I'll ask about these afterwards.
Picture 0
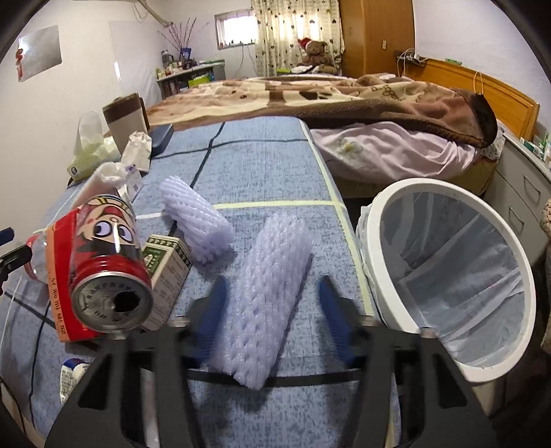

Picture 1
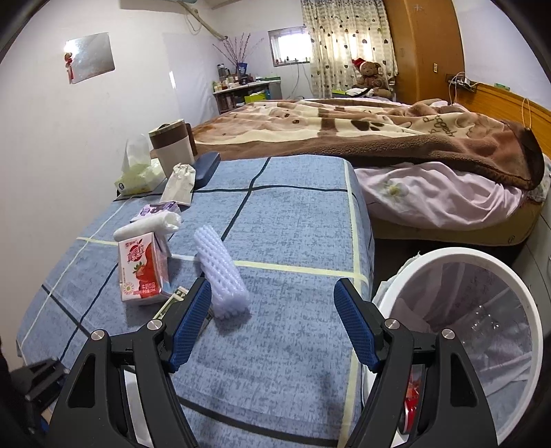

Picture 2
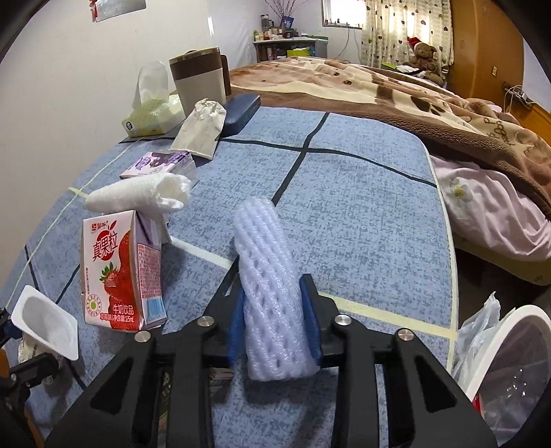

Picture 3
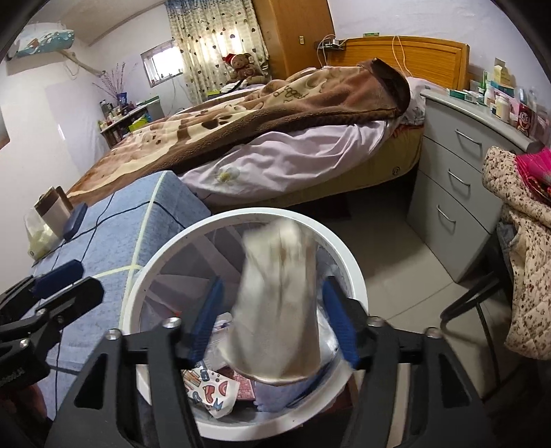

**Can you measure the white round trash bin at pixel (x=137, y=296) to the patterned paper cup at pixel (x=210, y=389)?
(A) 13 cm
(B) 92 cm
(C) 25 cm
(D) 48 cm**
(A) 13 cm

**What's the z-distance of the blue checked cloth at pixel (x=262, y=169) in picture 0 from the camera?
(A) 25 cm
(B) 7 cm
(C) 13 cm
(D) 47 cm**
(A) 25 cm

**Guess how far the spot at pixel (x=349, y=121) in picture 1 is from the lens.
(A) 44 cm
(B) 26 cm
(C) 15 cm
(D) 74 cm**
(D) 74 cm

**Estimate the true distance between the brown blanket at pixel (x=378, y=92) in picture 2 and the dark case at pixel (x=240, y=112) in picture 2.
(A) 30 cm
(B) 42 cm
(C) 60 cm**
(C) 60 cm

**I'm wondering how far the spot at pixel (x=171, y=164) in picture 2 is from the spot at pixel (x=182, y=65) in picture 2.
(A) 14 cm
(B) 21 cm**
(B) 21 cm

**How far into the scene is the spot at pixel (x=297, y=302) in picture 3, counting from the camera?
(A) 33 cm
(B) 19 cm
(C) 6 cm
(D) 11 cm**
(D) 11 cm

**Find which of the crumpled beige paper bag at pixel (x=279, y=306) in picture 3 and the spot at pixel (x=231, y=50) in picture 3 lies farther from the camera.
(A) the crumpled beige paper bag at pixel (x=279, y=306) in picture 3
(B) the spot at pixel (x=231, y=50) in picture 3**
(B) the spot at pixel (x=231, y=50) in picture 3

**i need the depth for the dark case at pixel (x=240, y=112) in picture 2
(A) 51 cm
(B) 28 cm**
(B) 28 cm

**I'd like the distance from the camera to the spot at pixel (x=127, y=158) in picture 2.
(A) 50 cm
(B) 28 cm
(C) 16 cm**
(B) 28 cm

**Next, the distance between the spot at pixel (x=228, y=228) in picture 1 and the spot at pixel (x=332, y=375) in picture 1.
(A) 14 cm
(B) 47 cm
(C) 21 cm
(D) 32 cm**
(C) 21 cm

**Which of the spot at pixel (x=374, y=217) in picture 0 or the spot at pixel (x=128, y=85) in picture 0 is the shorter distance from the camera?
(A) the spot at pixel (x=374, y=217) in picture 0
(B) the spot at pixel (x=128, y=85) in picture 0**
(A) the spot at pixel (x=374, y=217) in picture 0

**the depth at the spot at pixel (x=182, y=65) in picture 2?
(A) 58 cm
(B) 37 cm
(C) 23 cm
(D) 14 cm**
(C) 23 cm

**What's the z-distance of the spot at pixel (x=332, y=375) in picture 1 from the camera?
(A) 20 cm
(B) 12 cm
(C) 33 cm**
(B) 12 cm

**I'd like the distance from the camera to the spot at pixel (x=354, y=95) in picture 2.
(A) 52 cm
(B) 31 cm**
(A) 52 cm

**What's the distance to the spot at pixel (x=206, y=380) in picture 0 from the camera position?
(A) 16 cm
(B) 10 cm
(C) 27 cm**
(B) 10 cm

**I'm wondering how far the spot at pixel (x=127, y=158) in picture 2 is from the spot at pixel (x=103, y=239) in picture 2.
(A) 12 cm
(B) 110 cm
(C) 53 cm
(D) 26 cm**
(D) 26 cm

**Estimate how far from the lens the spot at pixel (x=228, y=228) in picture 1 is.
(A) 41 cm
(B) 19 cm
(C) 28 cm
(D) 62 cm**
(C) 28 cm

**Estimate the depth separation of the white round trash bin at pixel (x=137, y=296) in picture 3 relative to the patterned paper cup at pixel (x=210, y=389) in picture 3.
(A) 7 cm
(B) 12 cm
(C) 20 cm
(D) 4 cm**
(A) 7 cm

